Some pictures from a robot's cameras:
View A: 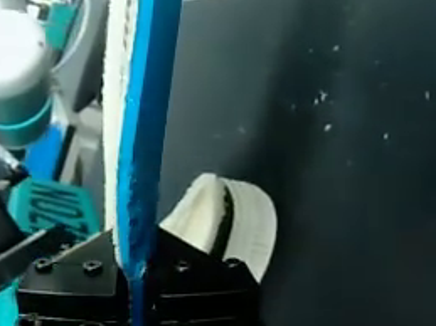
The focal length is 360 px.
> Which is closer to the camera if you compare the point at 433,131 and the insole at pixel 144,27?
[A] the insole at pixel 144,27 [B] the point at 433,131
[A] the insole at pixel 144,27
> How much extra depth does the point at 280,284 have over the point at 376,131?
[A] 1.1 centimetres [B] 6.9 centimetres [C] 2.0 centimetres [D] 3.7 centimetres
[D] 3.7 centimetres
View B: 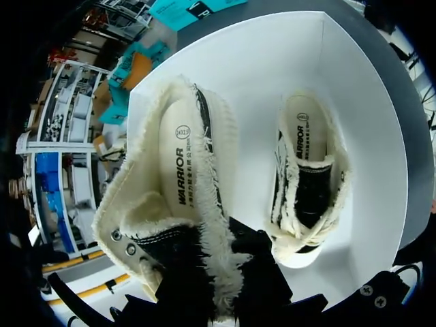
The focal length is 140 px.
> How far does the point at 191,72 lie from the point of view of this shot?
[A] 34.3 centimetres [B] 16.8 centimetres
[B] 16.8 centimetres
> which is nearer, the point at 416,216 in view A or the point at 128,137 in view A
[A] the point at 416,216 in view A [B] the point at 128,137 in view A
[B] the point at 128,137 in view A
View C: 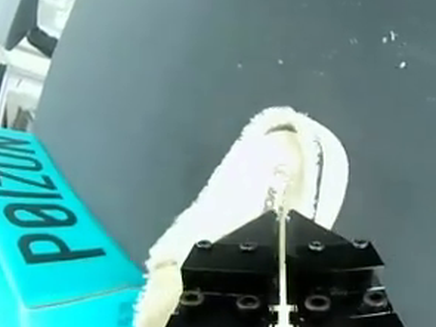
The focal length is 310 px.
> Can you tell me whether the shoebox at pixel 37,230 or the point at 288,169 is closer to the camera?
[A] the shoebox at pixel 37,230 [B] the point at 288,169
[B] the point at 288,169
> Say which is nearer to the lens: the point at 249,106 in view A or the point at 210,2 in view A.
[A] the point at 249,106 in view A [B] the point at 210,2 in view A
[A] the point at 249,106 in view A
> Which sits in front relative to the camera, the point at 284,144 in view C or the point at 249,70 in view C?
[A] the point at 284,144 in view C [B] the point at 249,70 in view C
[A] the point at 284,144 in view C
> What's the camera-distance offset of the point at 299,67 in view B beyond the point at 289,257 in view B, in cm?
2.4 centimetres
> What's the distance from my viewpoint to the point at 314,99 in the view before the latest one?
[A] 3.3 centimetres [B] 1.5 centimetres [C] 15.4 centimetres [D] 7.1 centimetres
[C] 15.4 centimetres
